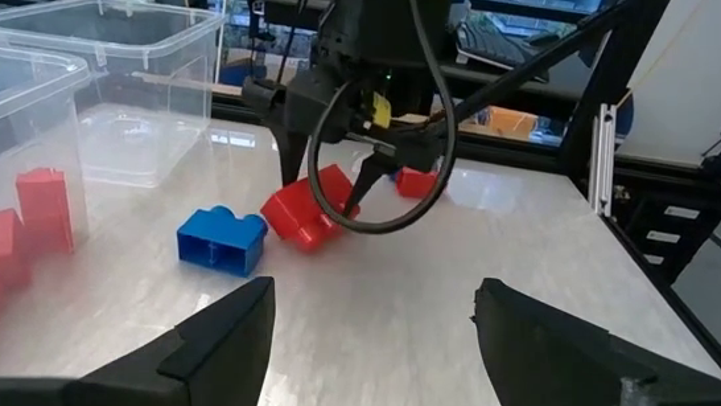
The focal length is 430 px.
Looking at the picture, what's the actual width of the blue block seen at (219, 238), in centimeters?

6.9 cm.

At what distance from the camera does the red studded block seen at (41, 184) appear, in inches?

12.0 in.

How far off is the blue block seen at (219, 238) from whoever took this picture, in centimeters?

34.6 cm.

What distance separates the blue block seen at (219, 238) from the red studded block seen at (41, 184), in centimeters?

13.3 cm.

